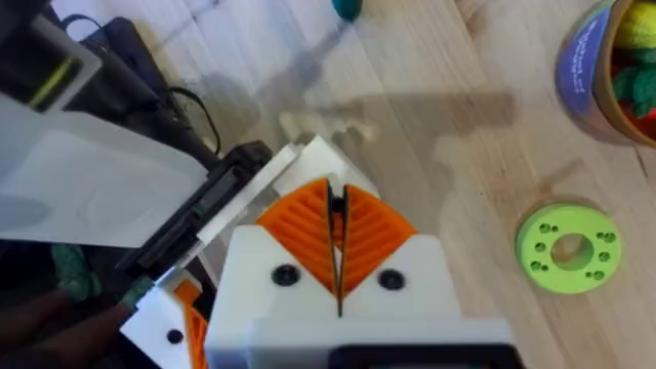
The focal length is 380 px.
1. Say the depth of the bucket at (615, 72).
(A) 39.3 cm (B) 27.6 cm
B
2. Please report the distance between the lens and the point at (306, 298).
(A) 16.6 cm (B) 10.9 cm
B
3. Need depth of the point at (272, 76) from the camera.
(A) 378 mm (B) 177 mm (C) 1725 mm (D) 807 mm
A
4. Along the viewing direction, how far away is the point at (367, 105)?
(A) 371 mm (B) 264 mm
A
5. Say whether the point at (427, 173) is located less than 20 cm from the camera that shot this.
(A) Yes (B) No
B
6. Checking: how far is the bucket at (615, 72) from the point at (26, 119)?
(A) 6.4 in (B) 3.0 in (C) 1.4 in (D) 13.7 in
D
